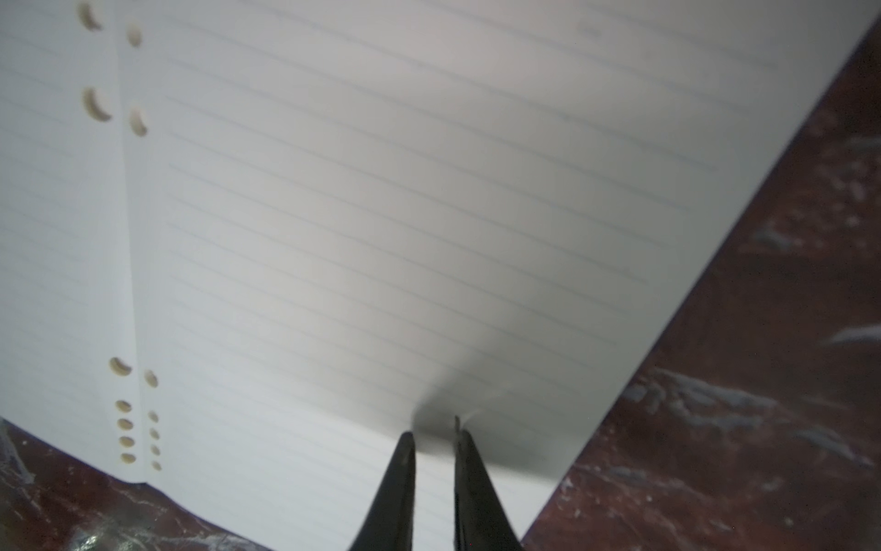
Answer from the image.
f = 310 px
the notebook at x=353, y=221 left/right of gripper: left
the notebook at x=353, y=221 along-axis offset from fingertips (cm): 1.5
